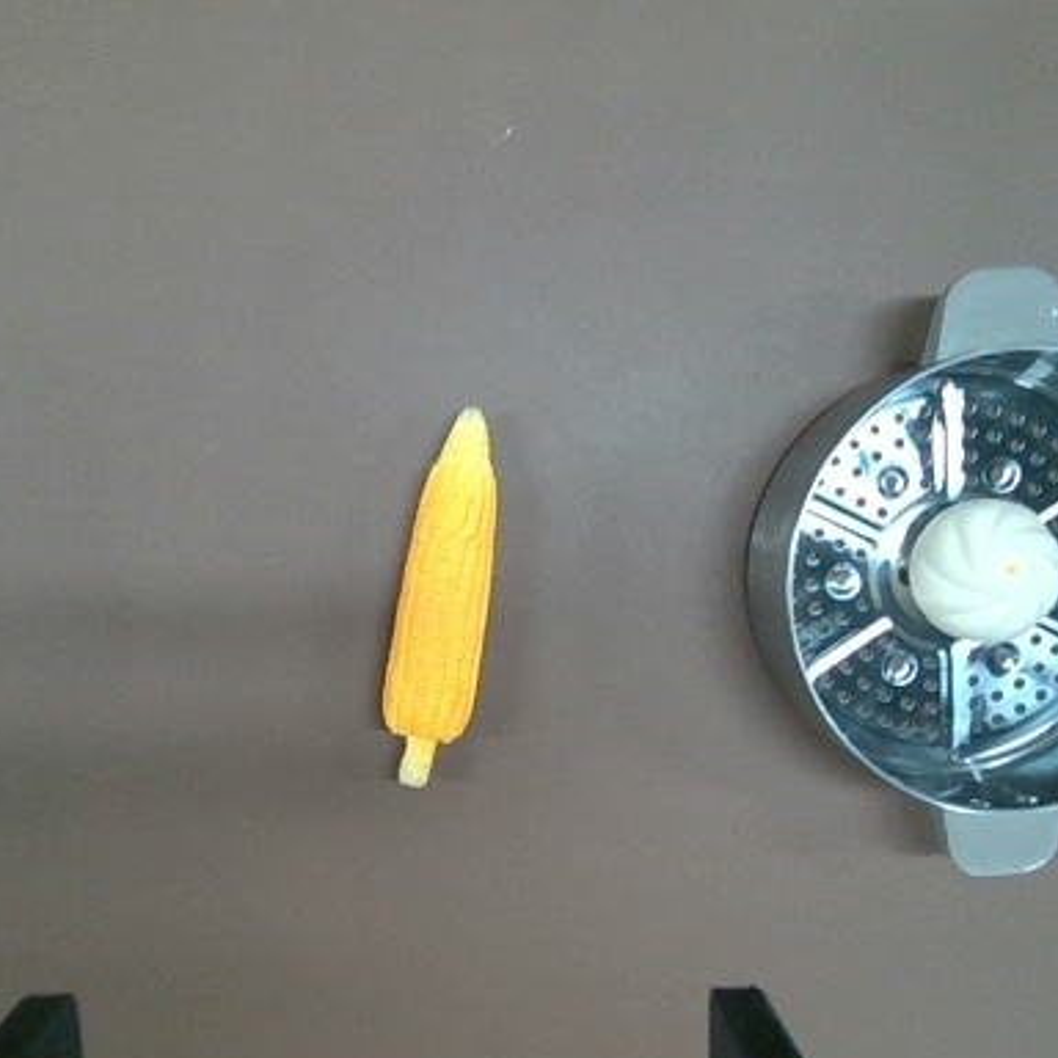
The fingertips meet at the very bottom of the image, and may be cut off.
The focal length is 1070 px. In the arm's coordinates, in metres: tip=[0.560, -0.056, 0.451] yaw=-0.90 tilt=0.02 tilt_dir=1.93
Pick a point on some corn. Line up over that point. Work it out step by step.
Corn: at (447, 574)
Spot straight below the gripper: (455, 648)
Offset right in the picture ≈ -0.004 m
Offset up in the picture ≈ 0.039 m
Picture right, in the arm's axes = (cos(yaw), sin(yaw)) = (cos(-0.90), sin(-0.90)) = (0.622, -0.783)
Picture up, in the arm's axes = (-sin(yaw), cos(yaw)) = (0.783, 0.622)
Move = offset right × picture right + offset up × picture up = -0.004 × (0.622, -0.783) + 0.039 × (0.783, 0.622) = (0.028, 0.027) m
Target = tip + move = (0.560, -0.056) + (0.028, 0.027) = (0.588, -0.029) m
Length of the move = √(0.028² + 0.027²) = 0.039 m
Lined up before moving (within 0.02 m)? 0.039 ≥ 0.02, so no
